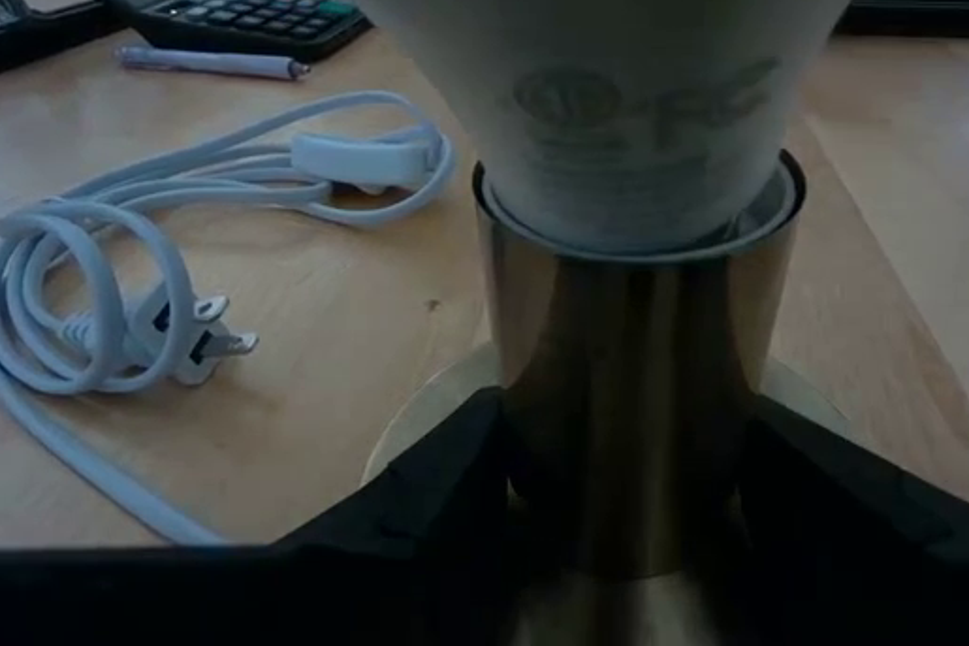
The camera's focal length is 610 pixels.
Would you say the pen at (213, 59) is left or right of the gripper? Left.
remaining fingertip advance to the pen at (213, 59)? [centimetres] 29.3cm.
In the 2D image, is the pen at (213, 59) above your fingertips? Yes.
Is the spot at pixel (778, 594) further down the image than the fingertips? Yes.
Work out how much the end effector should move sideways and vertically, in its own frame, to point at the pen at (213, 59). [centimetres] 22.1cm to the left and 7.4cm up.
